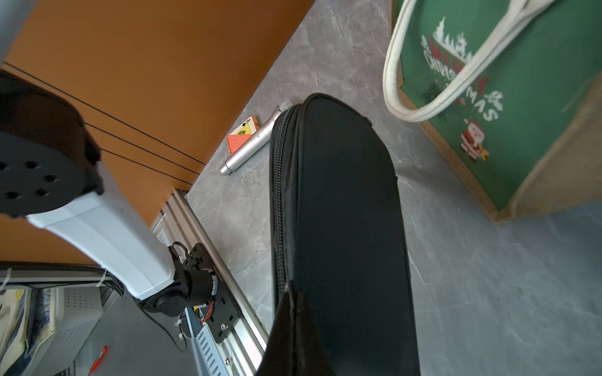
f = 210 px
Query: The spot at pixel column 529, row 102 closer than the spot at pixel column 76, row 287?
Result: yes
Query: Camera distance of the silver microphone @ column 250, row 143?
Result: Approximately 489 millimeters.
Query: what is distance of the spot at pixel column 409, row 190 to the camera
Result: It's about 323 millimeters away.
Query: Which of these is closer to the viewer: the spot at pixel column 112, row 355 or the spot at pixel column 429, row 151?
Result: Should be the spot at pixel column 429, row 151.
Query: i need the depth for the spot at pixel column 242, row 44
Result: The spot at pixel column 242, row 44 sits about 543 millimeters away.
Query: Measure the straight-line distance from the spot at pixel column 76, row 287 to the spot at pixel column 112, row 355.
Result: That's roughly 201 millimeters.
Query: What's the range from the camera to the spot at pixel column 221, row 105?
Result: The camera is 587 millimeters from the spot at pixel column 221, row 105.
